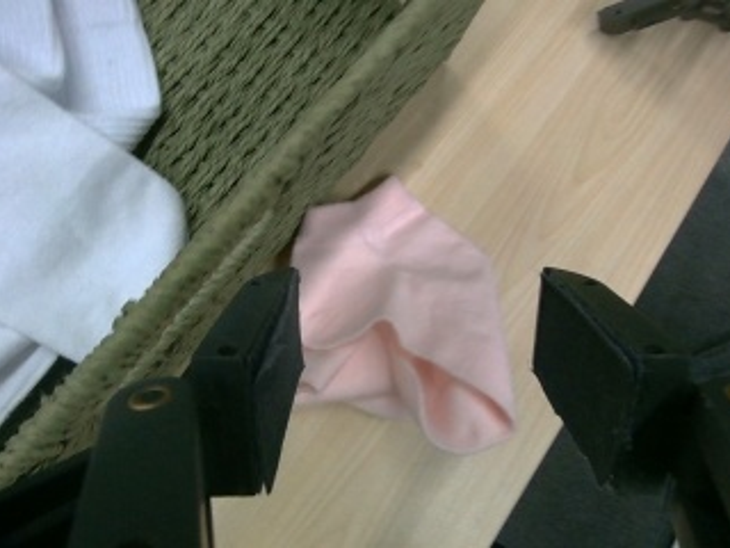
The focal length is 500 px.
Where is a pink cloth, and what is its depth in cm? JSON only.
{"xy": [407, 357], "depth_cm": 25.2}
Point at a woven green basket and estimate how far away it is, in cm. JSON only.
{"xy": [288, 74], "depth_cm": 25.0}
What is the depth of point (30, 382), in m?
0.189
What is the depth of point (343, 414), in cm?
24.1
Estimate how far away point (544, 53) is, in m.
0.298
